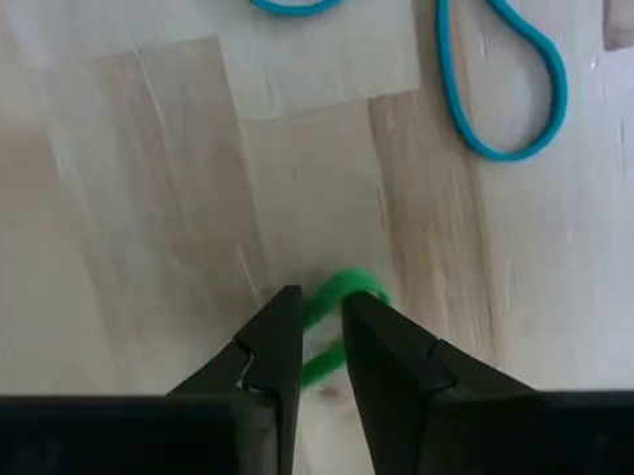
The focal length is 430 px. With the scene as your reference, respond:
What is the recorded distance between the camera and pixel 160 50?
93 mm

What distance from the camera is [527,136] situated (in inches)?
4.16

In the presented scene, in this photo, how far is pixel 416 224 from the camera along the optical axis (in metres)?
0.108

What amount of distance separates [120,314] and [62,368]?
0.072 ft

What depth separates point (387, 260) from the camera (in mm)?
109

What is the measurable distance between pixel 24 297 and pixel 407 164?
9.9 centimetres

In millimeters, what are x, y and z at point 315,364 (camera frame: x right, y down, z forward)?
(-1, 33, 113)

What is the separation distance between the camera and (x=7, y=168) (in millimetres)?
95

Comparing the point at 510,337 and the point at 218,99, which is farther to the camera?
the point at 510,337

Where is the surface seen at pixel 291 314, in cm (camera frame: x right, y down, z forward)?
(-0.5, 1.5, 8.6)

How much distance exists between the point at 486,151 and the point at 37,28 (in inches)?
4.13

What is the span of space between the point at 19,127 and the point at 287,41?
0.210 feet

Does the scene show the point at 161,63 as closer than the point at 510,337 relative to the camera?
Yes

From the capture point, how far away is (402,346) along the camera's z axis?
0.247ft

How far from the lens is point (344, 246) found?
10.7cm

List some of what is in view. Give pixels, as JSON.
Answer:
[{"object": "green rubber band", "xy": [338, 285]}]

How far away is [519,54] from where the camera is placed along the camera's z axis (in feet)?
0.332
